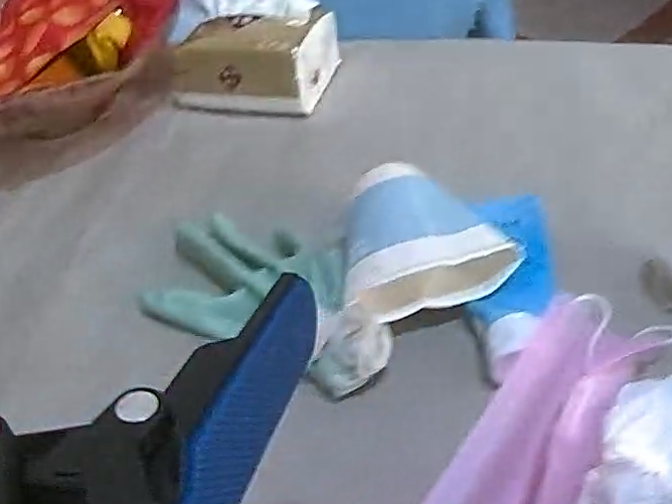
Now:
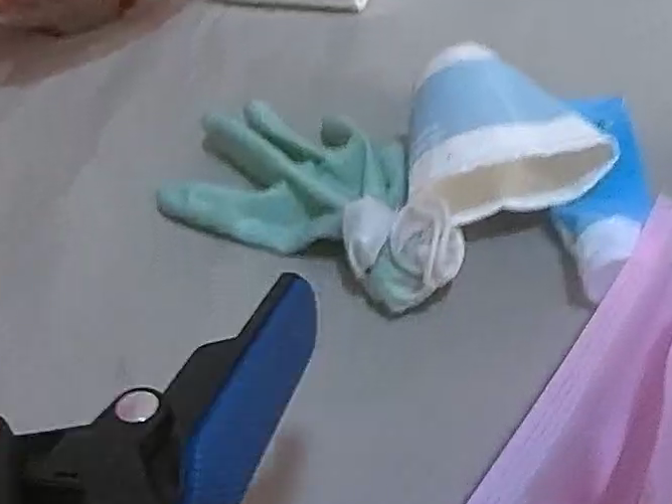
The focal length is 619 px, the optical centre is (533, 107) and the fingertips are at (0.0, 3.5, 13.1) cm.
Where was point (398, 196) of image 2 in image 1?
[337, 300]
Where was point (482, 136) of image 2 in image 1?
[402, 250]
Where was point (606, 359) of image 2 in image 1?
[504, 433]
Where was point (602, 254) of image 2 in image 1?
[504, 345]
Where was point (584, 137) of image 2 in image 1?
[492, 244]
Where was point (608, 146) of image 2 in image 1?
[514, 250]
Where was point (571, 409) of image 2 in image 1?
[477, 473]
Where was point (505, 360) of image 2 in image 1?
[427, 433]
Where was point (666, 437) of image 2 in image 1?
[551, 496]
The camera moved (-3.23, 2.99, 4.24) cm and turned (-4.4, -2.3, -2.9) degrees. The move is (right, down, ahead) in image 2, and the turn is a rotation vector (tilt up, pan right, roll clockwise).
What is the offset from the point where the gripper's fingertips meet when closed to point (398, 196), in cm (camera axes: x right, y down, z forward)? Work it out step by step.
Same point in image 1: (337, 300)
Lens distortion: too large to triangulate
Depth by eye ≈ 23.9 cm
Right of the camera = (x - centre x) * depth / focal length = (398 - 533) * 23.9 / 619 = -5.2 cm
Down from the camera = (y - centre y) * depth / focal length = (196 - 107) * 23.9 / 619 = 3.4 cm
From the fingertips = (right, down, depth) - fingertips = (-5.2, 3.4, 23.9) - (0.0, 3.5, 13.1) = (-5.2, -0.1, 10.8) cm
If I closed now, would that point be between the fingertips? no
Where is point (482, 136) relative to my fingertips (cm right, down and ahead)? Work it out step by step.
Same point in image 1: (402, 250)
Lens distortion: too large to triangulate
Depth by eye ≈ 23.5 cm
Right of the camera = (x - centre x) * depth / focal length = (482 - 533) * 23.5 / 619 = -1.9 cm
Down from the camera = (y - centre y) * depth / focal length = (136 - 107) * 23.5 / 619 = 1.1 cm
From the fingertips = (right, down, depth) - fingertips = (-1.9, 1.1, 23.5) - (0.0, 3.5, 13.1) = (-1.9, -2.4, 10.4) cm
If I closed now, would that point be between the fingertips? no
